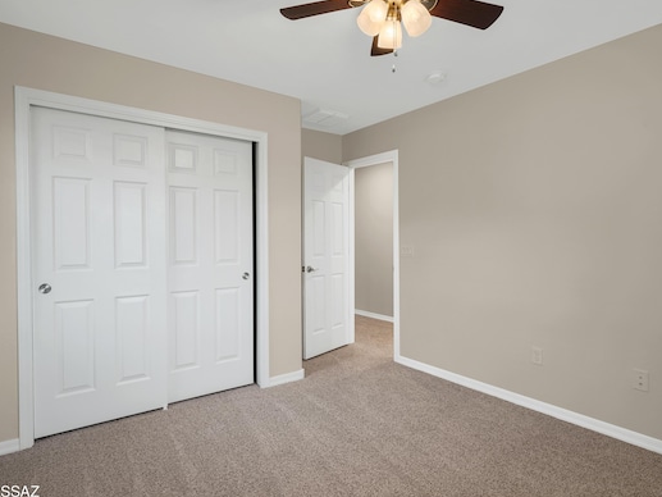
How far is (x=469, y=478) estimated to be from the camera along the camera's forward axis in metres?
2.08

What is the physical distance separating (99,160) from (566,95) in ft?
10.6

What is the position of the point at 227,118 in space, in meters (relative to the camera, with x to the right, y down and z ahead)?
(-0.82, -1.04, 3.14)

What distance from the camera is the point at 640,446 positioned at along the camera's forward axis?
2.37 metres

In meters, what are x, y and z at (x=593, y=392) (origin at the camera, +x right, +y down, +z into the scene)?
(1.76, 0.96, 2.61)

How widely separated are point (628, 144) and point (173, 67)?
10.3ft

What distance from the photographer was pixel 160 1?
211 centimetres

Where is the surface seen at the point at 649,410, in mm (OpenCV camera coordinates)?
(1940, 983, 2362)

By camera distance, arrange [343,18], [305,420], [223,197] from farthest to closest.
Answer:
[223,197], [305,420], [343,18]

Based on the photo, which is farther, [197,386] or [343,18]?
[197,386]

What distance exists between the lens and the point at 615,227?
8.18 feet

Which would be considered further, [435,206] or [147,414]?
[435,206]

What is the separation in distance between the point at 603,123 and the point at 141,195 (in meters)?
3.18

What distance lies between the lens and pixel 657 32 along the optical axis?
228 centimetres

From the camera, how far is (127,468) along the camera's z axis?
2.21 m

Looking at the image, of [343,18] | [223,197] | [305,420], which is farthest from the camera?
[223,197]

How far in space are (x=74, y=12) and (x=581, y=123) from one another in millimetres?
3202

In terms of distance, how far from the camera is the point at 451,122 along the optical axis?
3.47 m

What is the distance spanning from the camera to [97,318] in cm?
269

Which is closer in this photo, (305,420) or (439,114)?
(305,420)

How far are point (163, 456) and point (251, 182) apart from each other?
6.85ft

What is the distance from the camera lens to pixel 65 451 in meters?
2.38

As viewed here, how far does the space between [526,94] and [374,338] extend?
318 cm
